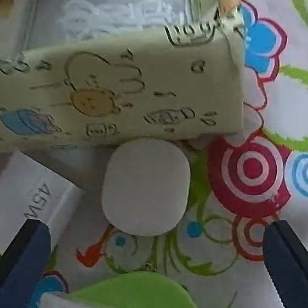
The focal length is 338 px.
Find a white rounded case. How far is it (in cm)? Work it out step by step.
Pixel: (148, 193)
Edge pixels: (103, 180), (188, 194)
Size in the image = sqrt((188 - 103)**2 + (194 - 180)**2) = 86 px
Actual size ~ 4.7 cm
Depth = focal length * actual size / size in the image = 338 * 4.7 / 86 = 18.5 cm
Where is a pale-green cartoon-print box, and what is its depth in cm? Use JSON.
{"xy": [77, 90], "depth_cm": 13.1}
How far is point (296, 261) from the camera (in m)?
0.09
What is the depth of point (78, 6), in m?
0.21
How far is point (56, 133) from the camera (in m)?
0.17
